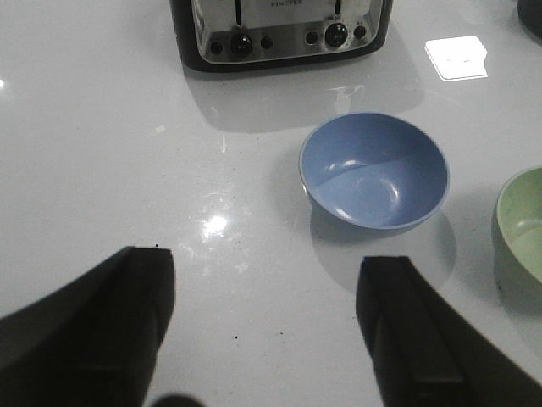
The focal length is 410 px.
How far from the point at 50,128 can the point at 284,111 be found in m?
0.276

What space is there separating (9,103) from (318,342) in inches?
18.22

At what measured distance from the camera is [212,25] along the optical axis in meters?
0.479

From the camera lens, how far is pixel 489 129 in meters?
0.479

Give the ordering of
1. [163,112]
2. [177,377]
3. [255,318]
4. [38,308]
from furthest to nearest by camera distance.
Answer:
[163,112]
[255,318]
[177,377]
[38,308]

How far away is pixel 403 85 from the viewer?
1.721 feet

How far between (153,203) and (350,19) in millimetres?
312

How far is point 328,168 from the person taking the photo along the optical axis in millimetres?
431

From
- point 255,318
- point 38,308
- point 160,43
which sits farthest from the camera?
point 160,43

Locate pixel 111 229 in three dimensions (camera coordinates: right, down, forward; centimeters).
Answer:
(-15.7, 4.4, 40.9)

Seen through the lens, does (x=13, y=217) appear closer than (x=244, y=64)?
Yes

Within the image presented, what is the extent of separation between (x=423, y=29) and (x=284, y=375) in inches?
19.56

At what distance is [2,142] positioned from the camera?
47.9 centimetres

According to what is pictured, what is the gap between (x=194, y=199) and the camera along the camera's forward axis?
1.405ft

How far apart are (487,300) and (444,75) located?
0.969 feet

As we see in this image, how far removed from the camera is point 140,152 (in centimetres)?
46.6

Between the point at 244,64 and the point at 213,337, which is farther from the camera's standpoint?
the point at 244,64

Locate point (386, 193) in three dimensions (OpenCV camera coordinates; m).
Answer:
(0.117, 0.009, 0.424)

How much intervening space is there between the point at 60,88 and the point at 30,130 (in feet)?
0.238

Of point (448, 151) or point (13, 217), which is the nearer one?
point (13, 217)

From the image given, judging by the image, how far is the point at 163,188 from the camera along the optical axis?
1.432 feet

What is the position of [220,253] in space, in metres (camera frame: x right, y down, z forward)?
(-0.048, 0.065, 0.392)

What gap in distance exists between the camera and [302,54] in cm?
51.3
